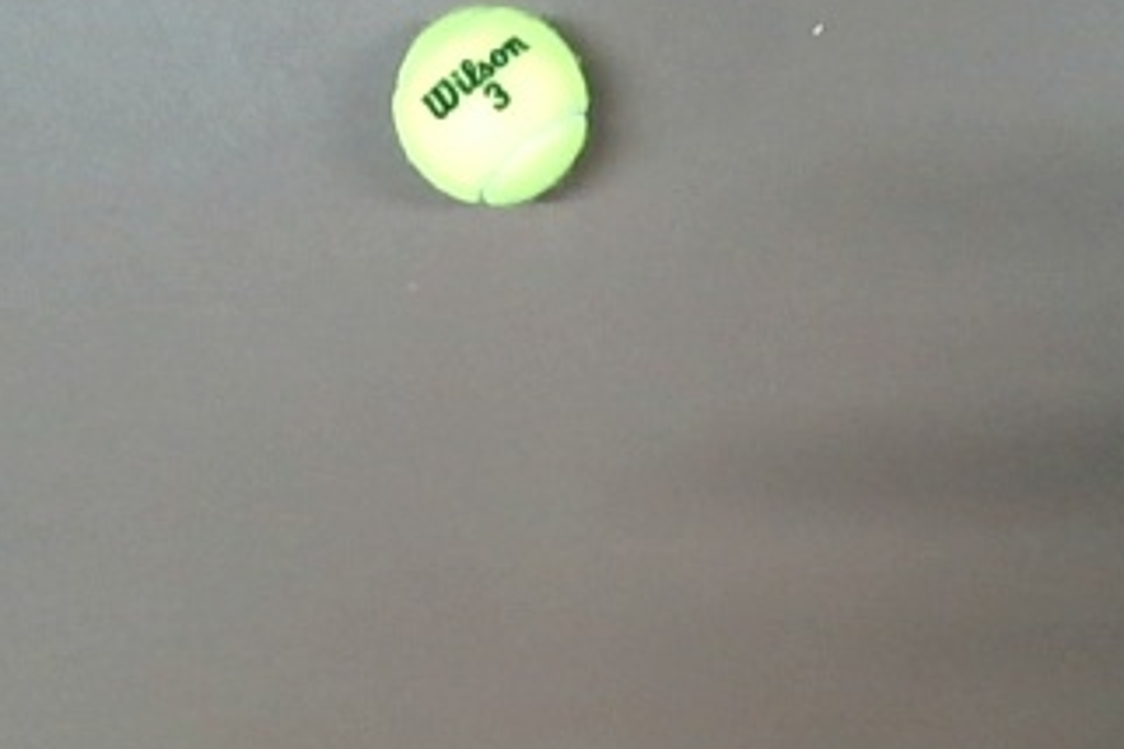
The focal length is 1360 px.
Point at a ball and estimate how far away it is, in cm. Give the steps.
Position in the image: (488, 106)
Edge pixels: (490, 8), (490, 204)
Size in the image = 204 - 8 = 196 px
Actual size ~ 6.5 cm
Distance = focal length * actual size / size in the image = 1360 * 6.5 / 196 = 45.1 cm
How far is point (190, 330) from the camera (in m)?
0.547
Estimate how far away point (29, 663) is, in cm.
59.6
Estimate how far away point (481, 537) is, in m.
0.572
